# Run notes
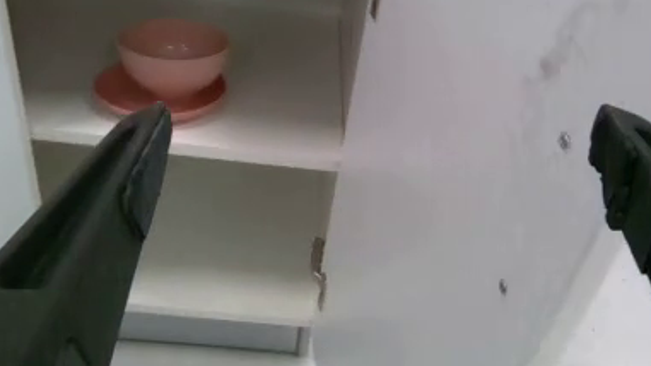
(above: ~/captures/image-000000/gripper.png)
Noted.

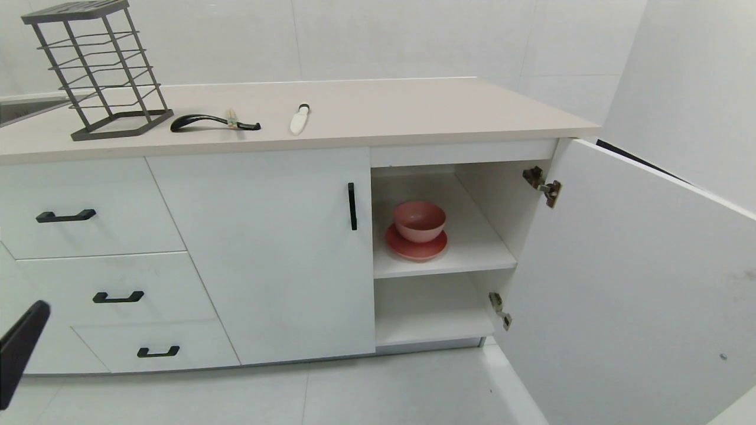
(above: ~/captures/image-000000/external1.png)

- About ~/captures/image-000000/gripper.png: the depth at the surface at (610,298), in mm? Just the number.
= 1063
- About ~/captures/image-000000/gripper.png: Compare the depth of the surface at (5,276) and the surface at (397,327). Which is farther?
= surface at (397,327)
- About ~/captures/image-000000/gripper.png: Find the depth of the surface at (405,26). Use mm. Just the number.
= 446
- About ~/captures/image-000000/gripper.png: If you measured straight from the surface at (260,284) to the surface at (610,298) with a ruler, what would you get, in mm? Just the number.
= 676
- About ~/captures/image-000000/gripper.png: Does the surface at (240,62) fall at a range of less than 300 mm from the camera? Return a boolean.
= False
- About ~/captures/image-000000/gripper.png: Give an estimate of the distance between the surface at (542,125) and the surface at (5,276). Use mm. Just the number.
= 238
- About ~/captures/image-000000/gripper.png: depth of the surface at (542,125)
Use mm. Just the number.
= 263
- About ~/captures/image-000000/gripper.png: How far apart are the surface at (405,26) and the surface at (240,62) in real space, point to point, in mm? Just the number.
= 428
